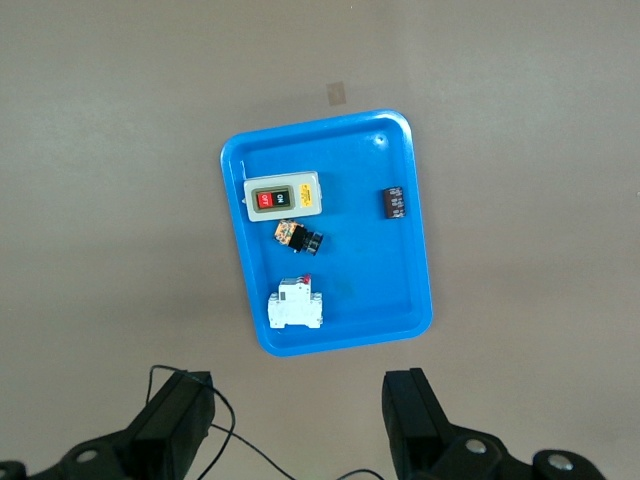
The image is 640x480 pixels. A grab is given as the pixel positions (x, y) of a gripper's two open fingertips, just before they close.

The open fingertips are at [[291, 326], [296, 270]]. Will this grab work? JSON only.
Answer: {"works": true}

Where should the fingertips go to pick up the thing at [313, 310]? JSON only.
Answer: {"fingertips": [[267, 299], [326, 299]]}

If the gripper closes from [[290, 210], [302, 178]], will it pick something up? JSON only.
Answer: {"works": false, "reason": "too_narrow"}

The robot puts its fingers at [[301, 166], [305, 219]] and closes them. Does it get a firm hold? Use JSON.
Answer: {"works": true}

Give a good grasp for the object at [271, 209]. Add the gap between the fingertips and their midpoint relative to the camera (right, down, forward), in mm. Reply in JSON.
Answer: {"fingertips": [[281, 167], [288, 222]], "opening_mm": 78, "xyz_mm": [-53, -68, 542]}

